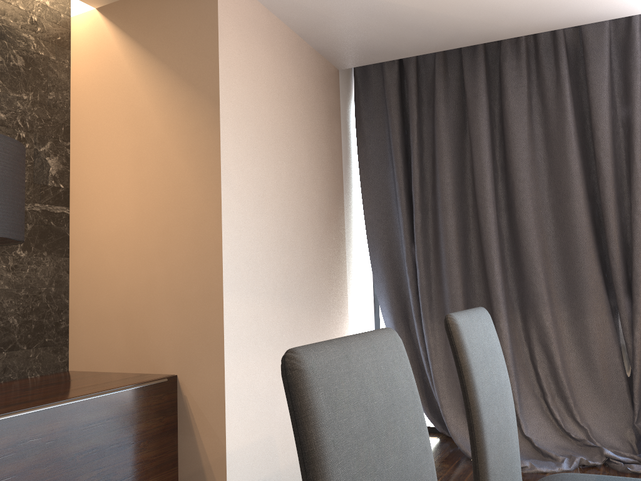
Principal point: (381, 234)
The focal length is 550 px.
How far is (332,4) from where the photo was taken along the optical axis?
2.85 meters

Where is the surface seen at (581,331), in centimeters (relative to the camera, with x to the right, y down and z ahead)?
(123, 59, 338)

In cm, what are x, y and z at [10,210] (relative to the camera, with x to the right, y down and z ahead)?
(-130, -9, 193)

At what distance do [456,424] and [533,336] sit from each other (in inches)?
28.5

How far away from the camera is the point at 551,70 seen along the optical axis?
3511 mm

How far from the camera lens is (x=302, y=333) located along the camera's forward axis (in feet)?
9.77

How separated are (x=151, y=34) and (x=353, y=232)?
5.68 feet

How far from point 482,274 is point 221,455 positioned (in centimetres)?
195

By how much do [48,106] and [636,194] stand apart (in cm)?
324

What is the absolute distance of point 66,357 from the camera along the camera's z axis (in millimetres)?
2706

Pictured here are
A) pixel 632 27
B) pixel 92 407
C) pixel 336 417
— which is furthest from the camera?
pixel 632 27

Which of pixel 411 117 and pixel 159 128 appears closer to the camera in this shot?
pixel 159 128

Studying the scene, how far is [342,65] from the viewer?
3654mm

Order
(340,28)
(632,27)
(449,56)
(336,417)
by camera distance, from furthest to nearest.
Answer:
(449,56) > (632,27) > (340,28) > (336,417)

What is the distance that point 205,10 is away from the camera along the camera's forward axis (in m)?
2.49

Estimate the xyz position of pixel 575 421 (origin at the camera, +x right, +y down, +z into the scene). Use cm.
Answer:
(116, 111, 328)

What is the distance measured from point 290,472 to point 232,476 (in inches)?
19.8

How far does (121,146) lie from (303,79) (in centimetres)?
109

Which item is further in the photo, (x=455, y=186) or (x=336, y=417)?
(x=455, y=186)

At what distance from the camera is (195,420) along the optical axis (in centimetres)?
236

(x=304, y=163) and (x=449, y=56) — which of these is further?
(x=449, y=56)

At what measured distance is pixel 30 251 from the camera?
258cm

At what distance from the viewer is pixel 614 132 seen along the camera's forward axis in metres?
3.41
